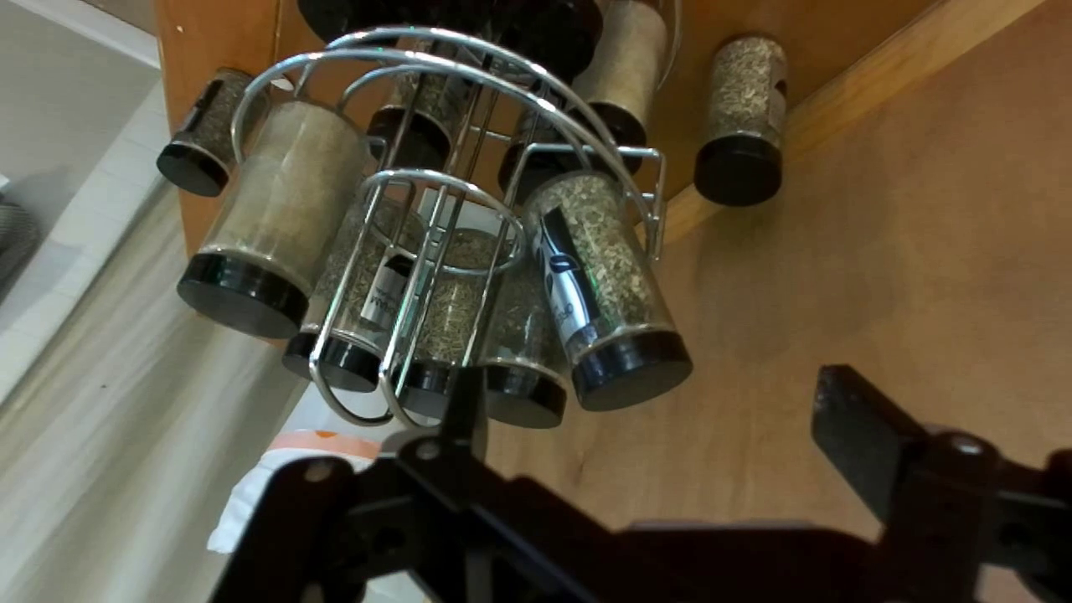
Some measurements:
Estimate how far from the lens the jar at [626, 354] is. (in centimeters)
21.1 cm.
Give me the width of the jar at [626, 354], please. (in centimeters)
4.0 cm.
